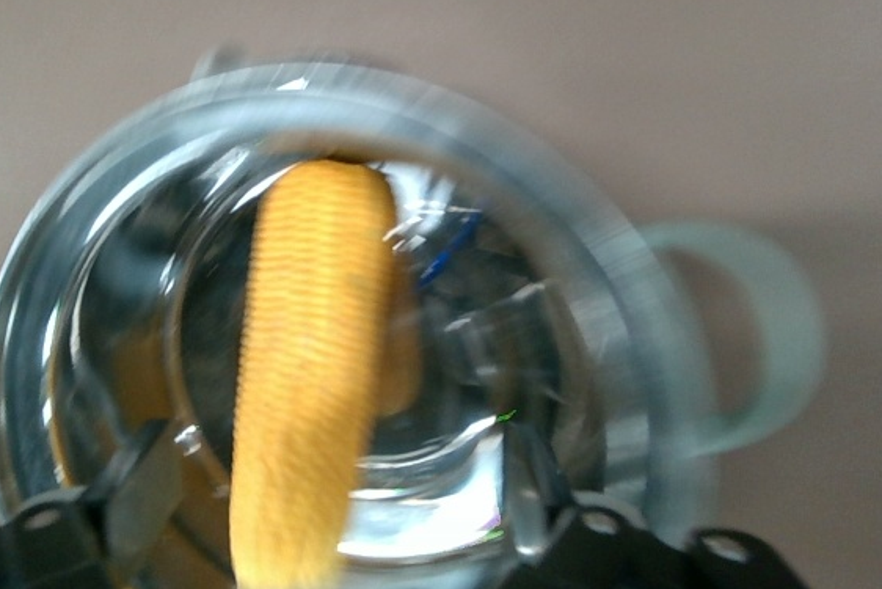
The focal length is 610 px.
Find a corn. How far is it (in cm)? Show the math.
Location: (313, 360)
Endpoints: (240, 373), (377, 386)
Size in the image = √((377 - 240)² + (386 - 373)²) = 138 px
True size ≈ 4.7 cm
Depth = focal length · true size / size in the image = 610 · 4.7 / 138 = 20.8 cm
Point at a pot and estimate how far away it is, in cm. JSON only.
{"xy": [617, 297], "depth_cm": 21.1}
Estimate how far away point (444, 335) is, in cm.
24.0
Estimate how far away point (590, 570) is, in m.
0.094
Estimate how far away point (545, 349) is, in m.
0.228
